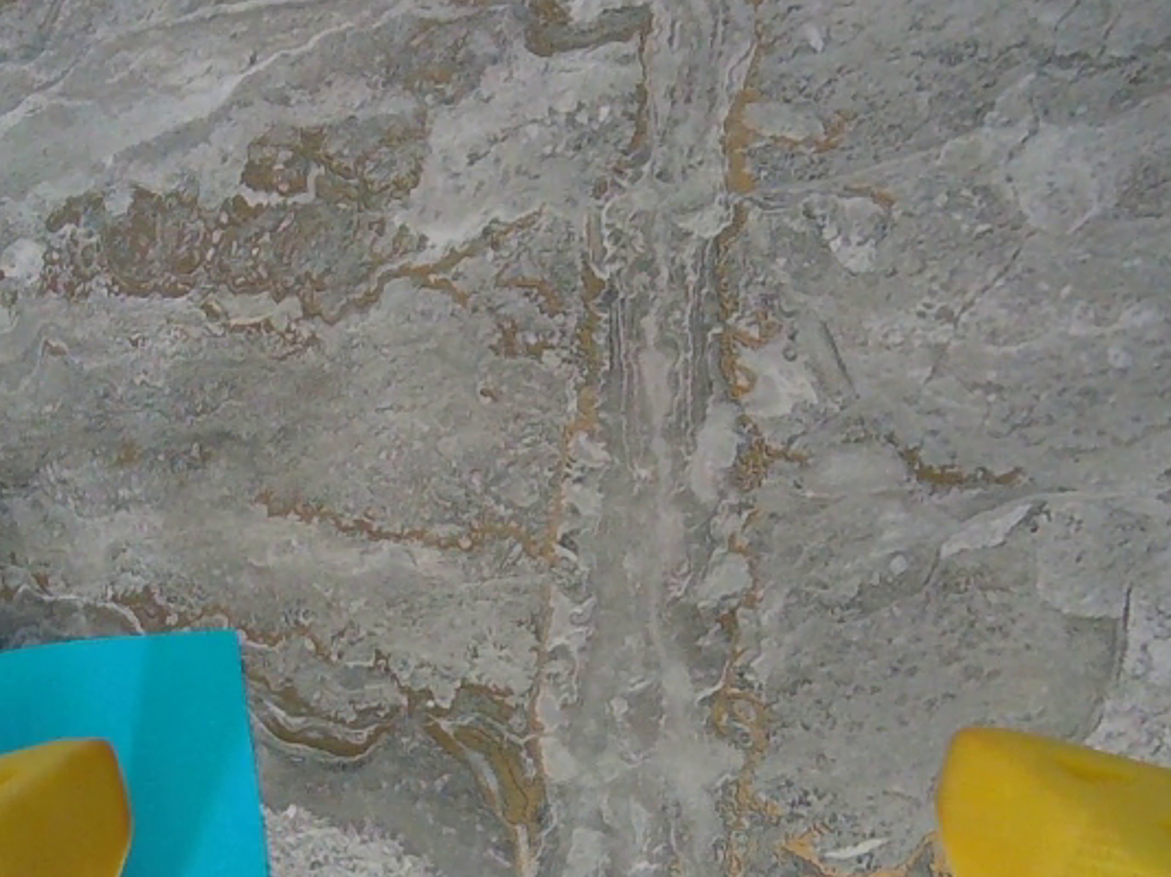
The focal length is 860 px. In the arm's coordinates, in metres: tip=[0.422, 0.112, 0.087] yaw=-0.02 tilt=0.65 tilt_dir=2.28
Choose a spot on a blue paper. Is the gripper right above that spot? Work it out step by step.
Blue paper: at (158, 693)
Going straight down, the gripper lands at: (703, 655)
Gap right in the picture ≈ -0.138 m
Gap up in the picture ≈ -0.020 m
Picture right, in the arm's axes = (cos(yaw), sin(yaw)) = (cos(-0.02), sin(-0.02)) = (1.000, -0.020)
Picture up, in the arm's axes = (-sin(yaw), cos(yaw)) = (0.020, 1.000)
Move = gap right · picture right + gap up · picture up = -0.138 · (1.000, -0.020) + (-0.020) · (0.020, 1.000) = (-0.138, -0.017) m
New position = tip + move = (0.422, 0.112) + (-0.138, -0.017) = (0.284, 0.095) m
Length of the move = √((-0.138)² + (-0.017)²) = 0.139 m
Lined up (within 0.02 m)? 0.139 ≥ 0.02, so no
